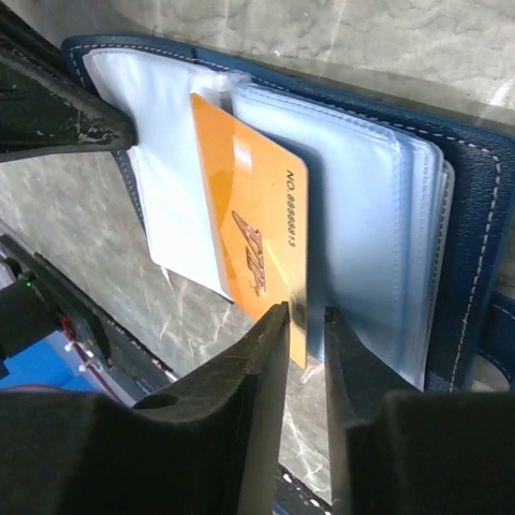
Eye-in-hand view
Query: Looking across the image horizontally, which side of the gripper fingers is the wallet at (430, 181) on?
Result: Right
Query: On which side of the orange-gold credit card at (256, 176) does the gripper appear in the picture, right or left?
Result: Right
